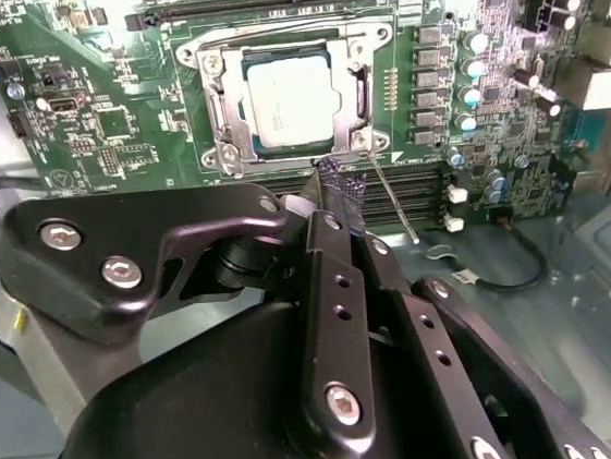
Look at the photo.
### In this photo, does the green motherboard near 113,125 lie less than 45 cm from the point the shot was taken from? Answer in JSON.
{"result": true}

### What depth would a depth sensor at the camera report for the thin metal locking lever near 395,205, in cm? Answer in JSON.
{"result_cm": 25.5}

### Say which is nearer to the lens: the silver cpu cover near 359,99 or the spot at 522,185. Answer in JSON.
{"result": "silver cpu cover near 359,99"}

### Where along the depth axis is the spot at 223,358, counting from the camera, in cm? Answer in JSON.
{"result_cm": 7.0}

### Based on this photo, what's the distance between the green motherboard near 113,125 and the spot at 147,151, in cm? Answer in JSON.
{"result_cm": 2.1}

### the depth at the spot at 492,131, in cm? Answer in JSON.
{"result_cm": 23.7}

